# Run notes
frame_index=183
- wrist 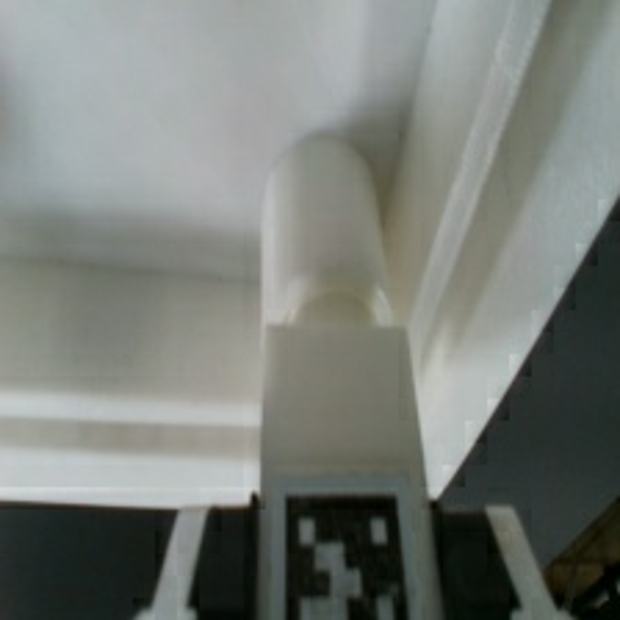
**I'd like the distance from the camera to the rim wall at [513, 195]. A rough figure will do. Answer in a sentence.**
I'd estimate 9 centimeters.

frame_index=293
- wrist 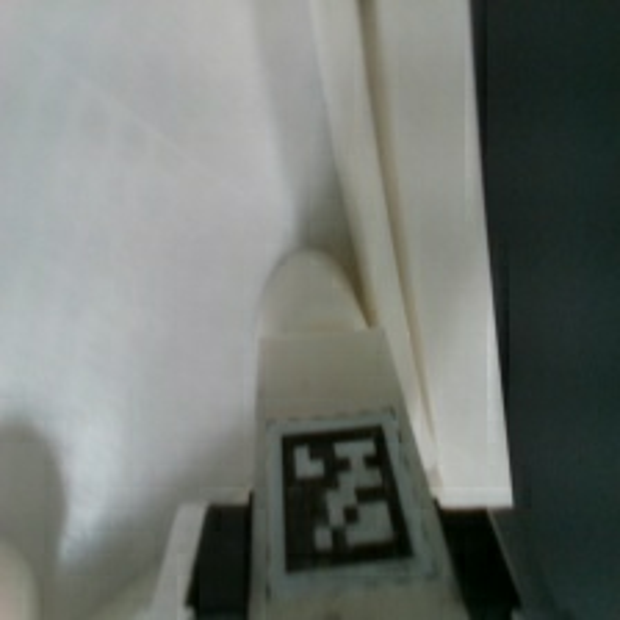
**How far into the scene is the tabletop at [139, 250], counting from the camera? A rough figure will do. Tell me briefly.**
About 13 centimeters from the camera.

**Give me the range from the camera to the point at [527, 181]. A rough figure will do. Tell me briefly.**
14 centimeters or so.

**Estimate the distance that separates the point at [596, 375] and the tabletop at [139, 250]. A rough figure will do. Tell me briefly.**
Approximately 16 centimeters.

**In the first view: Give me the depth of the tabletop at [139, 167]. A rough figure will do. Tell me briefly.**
About 11 centimeters.

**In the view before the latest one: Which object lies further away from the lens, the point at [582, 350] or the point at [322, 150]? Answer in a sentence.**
My answer is the point at [582, 350].

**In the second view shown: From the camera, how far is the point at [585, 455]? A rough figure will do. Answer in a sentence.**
The depth is 17 centimeters.

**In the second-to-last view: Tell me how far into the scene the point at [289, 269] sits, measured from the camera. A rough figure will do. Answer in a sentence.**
It's about 10 centimeters away.

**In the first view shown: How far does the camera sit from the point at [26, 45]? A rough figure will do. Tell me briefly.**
Looks like 10 centimeters.

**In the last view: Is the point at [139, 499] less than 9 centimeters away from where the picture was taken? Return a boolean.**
false

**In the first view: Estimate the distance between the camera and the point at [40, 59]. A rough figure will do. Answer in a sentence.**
The depth is 10 centimeters.

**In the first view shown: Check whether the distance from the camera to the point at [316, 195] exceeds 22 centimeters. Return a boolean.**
false

